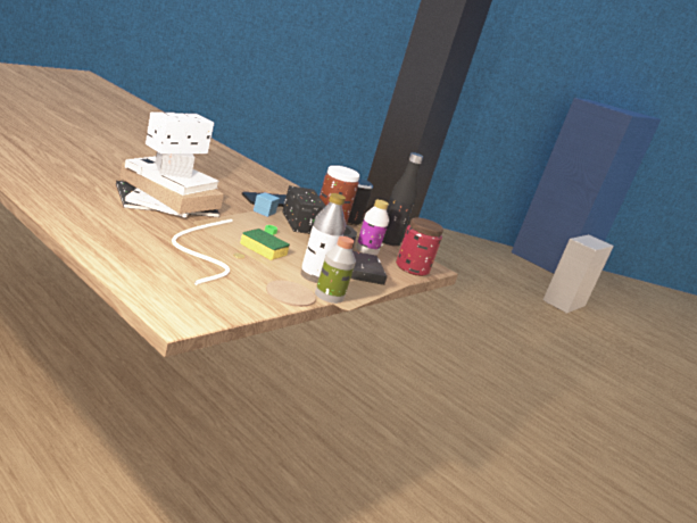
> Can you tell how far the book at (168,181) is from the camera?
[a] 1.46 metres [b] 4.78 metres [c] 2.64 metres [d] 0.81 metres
[a]
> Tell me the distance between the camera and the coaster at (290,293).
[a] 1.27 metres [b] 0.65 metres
[a]
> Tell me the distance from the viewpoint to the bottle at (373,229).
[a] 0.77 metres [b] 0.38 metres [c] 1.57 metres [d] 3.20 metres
[c]
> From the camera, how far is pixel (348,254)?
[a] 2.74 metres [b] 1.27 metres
[b]
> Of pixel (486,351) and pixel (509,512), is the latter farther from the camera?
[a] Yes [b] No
[b]
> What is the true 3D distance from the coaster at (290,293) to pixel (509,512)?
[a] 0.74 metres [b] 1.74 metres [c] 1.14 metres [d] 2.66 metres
[c]
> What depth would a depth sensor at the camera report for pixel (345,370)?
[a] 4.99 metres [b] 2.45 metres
[b]
